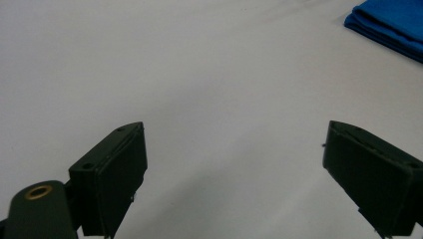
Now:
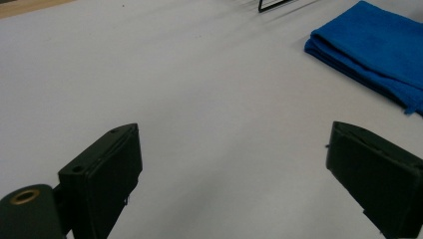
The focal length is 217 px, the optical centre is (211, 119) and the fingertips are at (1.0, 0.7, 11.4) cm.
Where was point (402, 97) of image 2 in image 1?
out of view
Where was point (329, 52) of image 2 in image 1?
[372, 25]
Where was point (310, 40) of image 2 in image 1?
[351, 15]
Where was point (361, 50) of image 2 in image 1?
[404, 24]
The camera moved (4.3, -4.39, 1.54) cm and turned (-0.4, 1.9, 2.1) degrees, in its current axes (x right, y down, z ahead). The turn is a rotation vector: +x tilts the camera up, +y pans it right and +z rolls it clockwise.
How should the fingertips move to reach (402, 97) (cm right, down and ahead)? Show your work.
In image 1: out of view, so can't triangulate
Depth ≈ 21.0 cm
Right of the camera ≈ 18.7 cm
Down from the camera ≈ -2.2 cm
Offset = (right, down, depth) - fingertips = (18.7, -2.2, 21.0) - (1.0, 0.7, 11.4) = (17.7, -2.9, 9.6) cm
Between the fingers? no
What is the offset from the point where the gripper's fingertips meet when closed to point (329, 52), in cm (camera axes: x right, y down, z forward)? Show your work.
In image 1: (372, 25)
Lens distortion: small
With the camera's turn undone = (372, 25) rotated by (0.4, -1.9, -2.1) degrees = (358, 20)
Disparity in y = 20 - 52 = -32 px
Pixels from centre = 20 - 119 = -99 px
Depth = (focal length × move down - pixels from centre × move ahead) / disparity = (217 × (-4.39) - (-99) × 1.54) / (-32) = (-952.63 - (-152.46)) / (-32) = -800.17 / (-32) = 25.0 cm
Right of the camera = (x - centre x) × depth / focal length = (329 - 211) × 25.0 / 217 = 13.6 cm
Down from the camera = (y - centre y) × depth / focal length = (52 - 119) × 25.0 / 217 = -7.7 cm
Offset = (right, down, depth) - fingertips = (13.6, -7.7, 25.0) - (1.0, 0.7, 11.4) = (12.6, -8.4, 13.6) cm
Between the fingers? no
